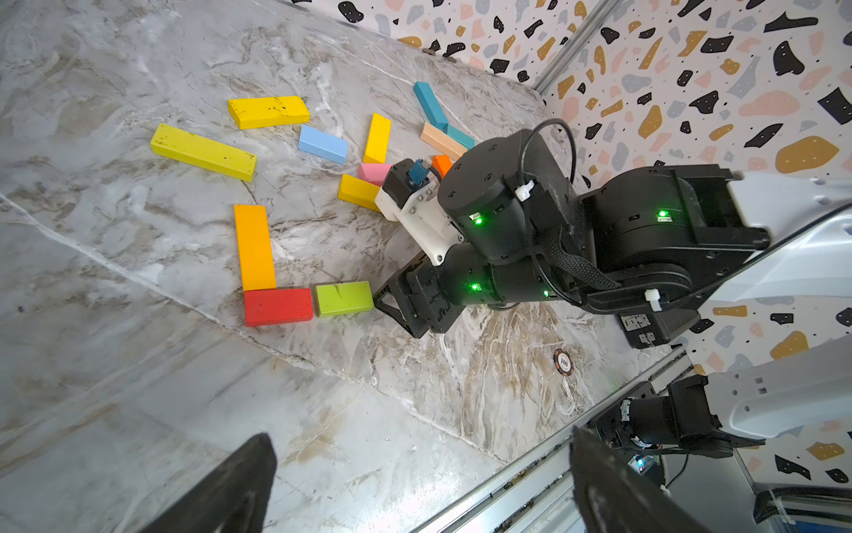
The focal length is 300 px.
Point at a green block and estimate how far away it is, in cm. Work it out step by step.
Position in the image: (341, 298)
Endpoints: (317, 301), (371, 295)
Apparent span = √((371 - 317)² + (301 - 295)²) = 54 px
Actual span ≈ 5.8 cm
Depth = focal length × actual span / apparent span = 300 × 5.8 / 54 = 32.2 cm
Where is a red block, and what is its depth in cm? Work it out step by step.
Position in the image: (276, 306)
Endpoints: (277, 289), (279, 323)
Apparent span = √((279 - 277)² + (323 - 289)²) = 34 px
Actual span ≈ 3.2 cm
Depth = focal length × actual span / apparent span = 300 × 3.2 / 34 = 28.2 cm
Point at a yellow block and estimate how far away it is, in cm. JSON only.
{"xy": [179, 145], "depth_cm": 30.6}
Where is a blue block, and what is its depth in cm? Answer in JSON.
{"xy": [317, 143], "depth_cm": 38.6}
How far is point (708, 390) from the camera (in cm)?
38.7
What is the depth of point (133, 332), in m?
0.245
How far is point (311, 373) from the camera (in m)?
0.296
